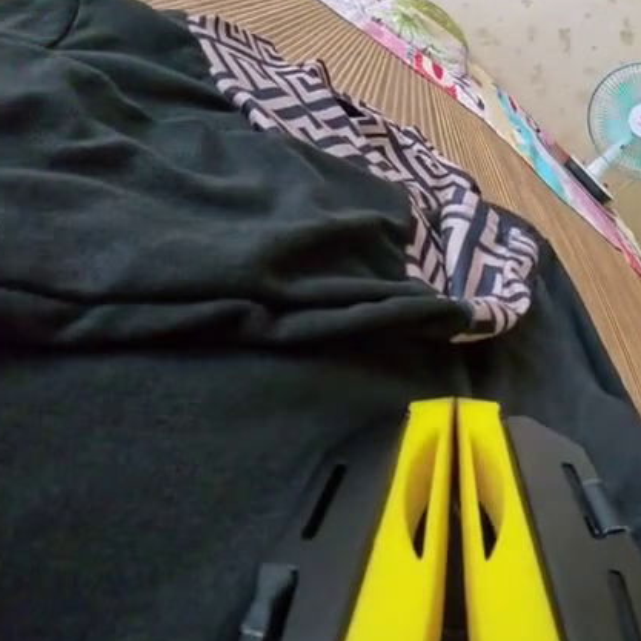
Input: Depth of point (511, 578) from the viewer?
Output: 5.8 centimeters
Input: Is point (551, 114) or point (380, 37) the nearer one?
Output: point (380, 37)
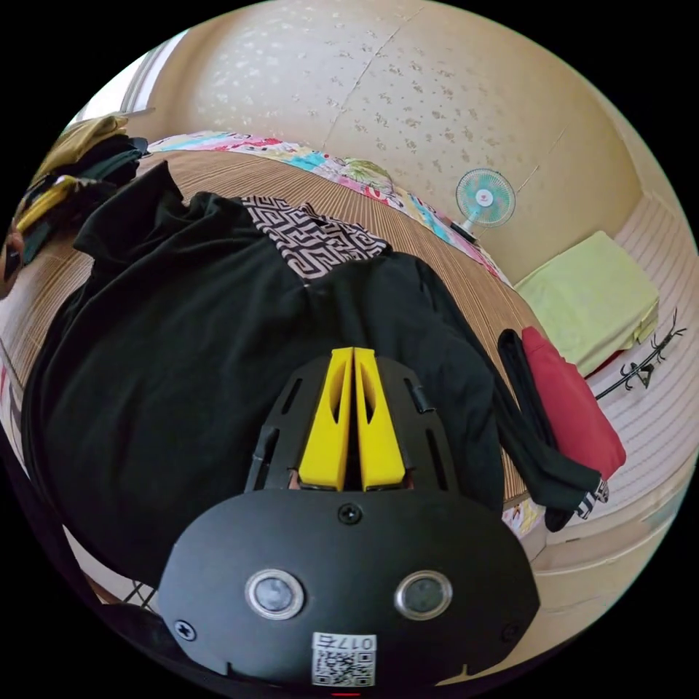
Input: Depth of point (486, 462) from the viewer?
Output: 17.3 centimeters
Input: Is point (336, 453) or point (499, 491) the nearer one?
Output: point (336, 453)
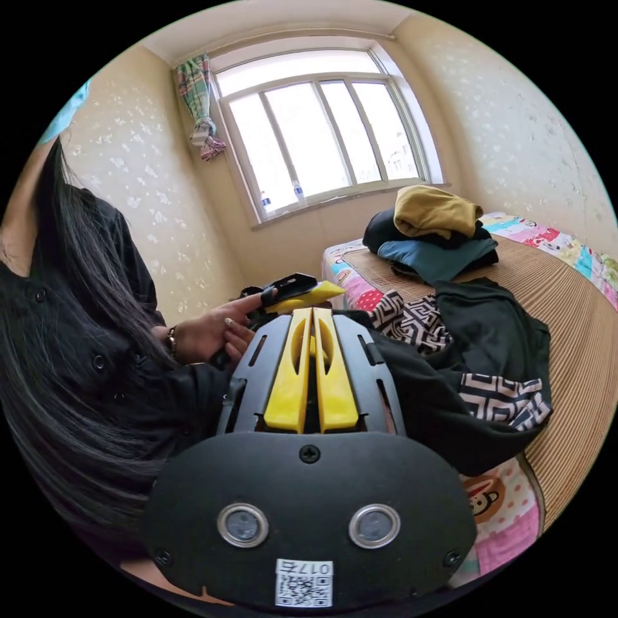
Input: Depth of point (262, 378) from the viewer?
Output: 7.4 centimeters
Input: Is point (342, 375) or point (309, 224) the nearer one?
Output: point (342, 375)
